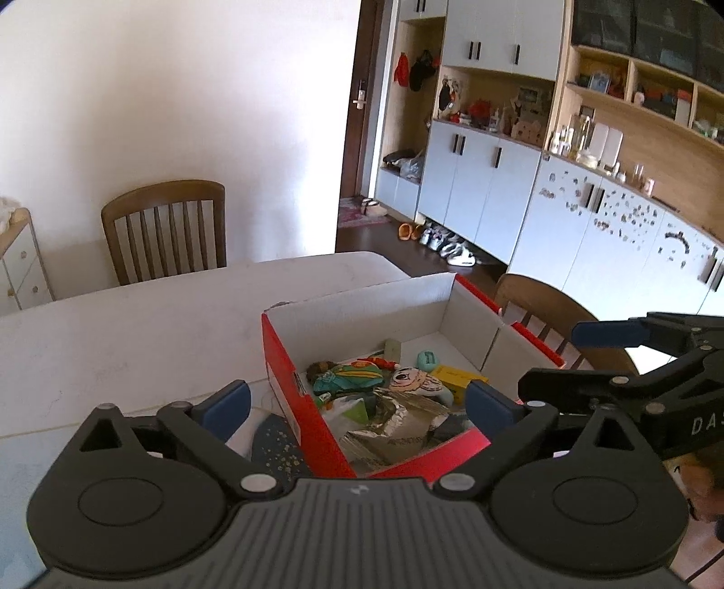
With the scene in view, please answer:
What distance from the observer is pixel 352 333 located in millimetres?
438

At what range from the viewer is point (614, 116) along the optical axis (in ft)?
4.555

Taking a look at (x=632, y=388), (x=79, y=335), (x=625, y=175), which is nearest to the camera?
(x=632, y=388)

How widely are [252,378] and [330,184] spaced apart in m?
1.131

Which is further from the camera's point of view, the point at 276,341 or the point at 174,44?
the point at 174,44

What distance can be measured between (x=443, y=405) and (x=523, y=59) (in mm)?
2170

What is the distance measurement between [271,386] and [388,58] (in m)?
3.049

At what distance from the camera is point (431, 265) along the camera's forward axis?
237.5 centimetres

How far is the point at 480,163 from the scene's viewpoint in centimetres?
206.3

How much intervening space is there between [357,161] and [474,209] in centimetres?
139.1

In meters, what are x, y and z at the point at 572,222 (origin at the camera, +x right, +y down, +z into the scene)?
(1.198, -0.450, 1.611)

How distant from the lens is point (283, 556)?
0.038 metres

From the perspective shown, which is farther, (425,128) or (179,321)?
(425,128)

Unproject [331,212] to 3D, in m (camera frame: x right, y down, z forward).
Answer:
(-0.126, -0.396, 1.455)

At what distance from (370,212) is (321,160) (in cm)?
170.6

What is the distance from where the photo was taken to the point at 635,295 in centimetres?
136.3

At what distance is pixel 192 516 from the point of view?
0.047m

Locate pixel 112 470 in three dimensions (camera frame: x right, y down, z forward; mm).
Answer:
(-54, 37, 53)

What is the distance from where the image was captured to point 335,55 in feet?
3.416

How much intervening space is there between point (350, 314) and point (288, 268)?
0.262 metres

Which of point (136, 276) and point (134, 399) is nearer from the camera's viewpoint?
point (134, 399)

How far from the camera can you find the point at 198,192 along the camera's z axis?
1017 mm

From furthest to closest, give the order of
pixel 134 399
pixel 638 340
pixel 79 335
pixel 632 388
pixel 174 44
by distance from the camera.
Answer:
1. pixel 174 44
2. pixel 79 335
3. pixel 134 399
4. pixel 638 340
5. pixel 632 388
